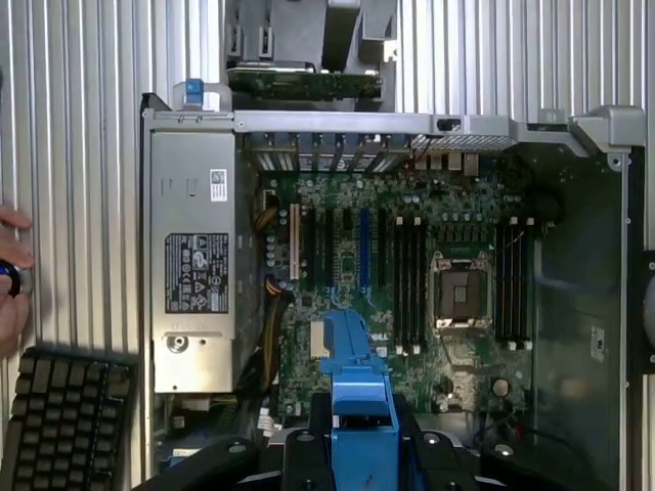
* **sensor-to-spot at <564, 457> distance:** 17.0 in
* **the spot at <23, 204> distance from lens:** 18.8 in
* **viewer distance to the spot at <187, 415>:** 14.7 in
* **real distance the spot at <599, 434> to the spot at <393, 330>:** 8.7 in
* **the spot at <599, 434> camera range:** 14.9 in
